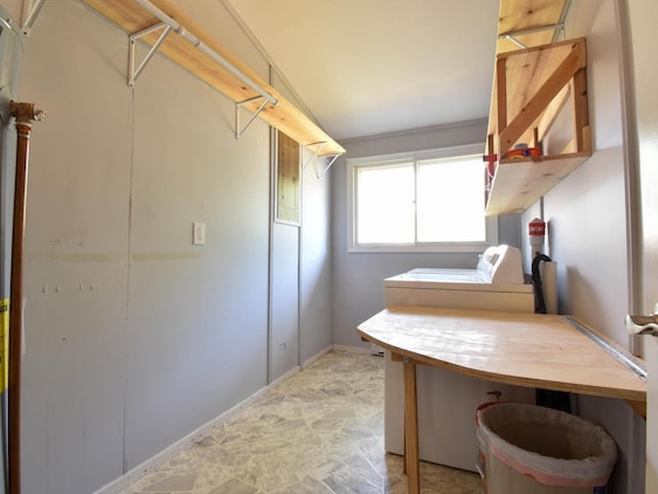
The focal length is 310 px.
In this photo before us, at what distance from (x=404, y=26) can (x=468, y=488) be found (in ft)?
8.88

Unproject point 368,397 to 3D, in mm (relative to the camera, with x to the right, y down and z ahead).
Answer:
(306, 1168, 2455)

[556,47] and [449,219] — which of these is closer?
[556,47]

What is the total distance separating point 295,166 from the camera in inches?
118

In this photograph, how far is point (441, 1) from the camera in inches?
76.7

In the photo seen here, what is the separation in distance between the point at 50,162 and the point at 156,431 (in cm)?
136

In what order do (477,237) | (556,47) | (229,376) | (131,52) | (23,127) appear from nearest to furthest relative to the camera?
(23,127)
(556,47)
(131,52)
(229,376)
(477,237)

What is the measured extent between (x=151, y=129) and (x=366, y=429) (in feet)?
7.02

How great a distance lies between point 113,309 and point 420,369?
1.53 meters

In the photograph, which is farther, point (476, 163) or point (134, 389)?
point (476, 163)

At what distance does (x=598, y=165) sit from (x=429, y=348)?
0.87 meters

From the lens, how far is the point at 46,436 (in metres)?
1.17

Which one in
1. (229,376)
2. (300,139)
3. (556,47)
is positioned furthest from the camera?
(300,139)

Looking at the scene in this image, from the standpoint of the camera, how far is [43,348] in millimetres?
1171

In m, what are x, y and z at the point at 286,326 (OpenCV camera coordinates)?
(-0.39, 0.72, 2.85)

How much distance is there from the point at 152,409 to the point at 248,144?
5.92 feet

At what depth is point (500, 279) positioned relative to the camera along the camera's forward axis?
5.44 feet

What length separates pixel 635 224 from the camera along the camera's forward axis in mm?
881

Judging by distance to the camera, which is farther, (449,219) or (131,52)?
(449,219)

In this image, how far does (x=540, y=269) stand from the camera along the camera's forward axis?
5.53ft

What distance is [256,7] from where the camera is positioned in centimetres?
206

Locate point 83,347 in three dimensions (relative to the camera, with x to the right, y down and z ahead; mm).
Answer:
(-1038, 421, 1304)

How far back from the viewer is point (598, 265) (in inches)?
45.3
